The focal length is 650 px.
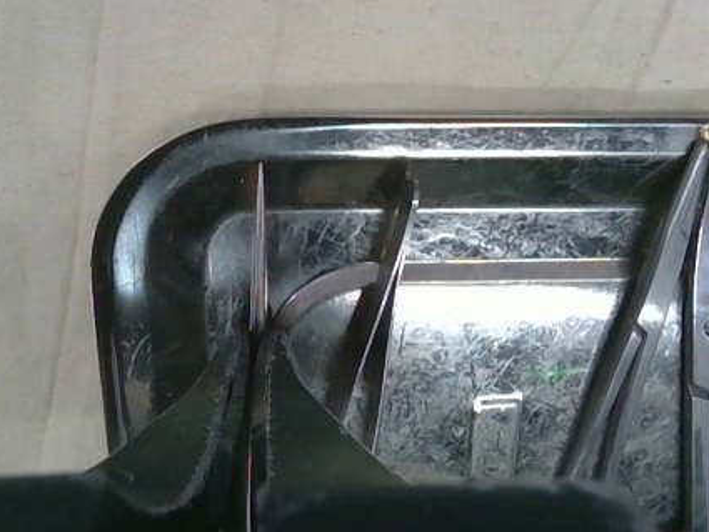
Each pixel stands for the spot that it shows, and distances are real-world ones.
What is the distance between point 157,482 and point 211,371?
0.153 ft

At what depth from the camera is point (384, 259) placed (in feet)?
0.487

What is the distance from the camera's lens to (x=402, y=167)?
0.140m

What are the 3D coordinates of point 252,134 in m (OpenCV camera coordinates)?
(-0.021, -0.027, 0.131)

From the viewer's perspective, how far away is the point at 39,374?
149 millimetres

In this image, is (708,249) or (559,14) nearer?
(559,14)

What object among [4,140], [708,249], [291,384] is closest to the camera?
[291,384]

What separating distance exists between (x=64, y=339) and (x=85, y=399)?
0.65 inches

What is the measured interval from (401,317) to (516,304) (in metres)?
0.027

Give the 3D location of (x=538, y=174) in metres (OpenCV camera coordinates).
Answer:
(0.040, -0.020, 0.144)

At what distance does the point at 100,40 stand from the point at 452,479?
0.133 meters

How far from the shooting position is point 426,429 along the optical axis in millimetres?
165

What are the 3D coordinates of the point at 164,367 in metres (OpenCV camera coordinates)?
(-0.044, 0.023, 0.148)

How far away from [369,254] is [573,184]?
0.047 metres

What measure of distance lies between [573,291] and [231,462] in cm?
10.4

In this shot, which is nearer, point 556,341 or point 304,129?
point 304,129

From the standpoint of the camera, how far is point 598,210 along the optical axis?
150 millimetres

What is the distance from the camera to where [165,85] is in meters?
0.130

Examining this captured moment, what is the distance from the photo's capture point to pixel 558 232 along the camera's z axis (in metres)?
0.151

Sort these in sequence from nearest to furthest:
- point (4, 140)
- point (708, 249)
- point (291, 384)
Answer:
point (291, 384) → point (4, 140) → point (708, 249)

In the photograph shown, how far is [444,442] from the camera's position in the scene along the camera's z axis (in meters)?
0.167

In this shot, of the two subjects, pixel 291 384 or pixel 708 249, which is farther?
pixel 708 249

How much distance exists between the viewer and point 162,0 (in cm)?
12.5
